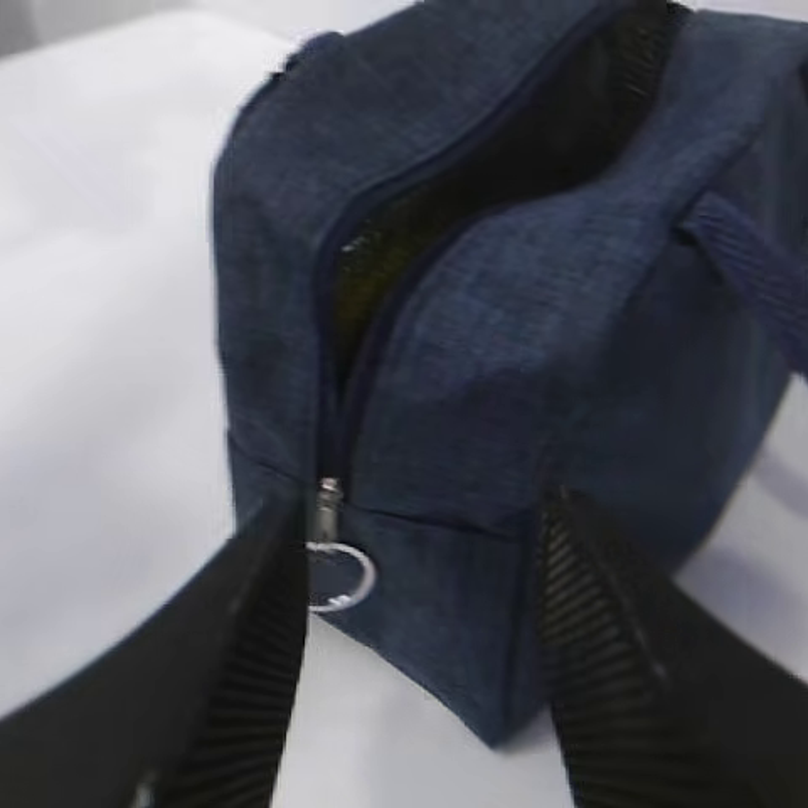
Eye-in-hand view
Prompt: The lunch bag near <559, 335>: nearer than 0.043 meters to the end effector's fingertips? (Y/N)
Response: N

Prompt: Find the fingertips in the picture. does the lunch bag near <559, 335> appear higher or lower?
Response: higher

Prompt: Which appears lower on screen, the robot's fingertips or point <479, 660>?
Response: point <479, 660>

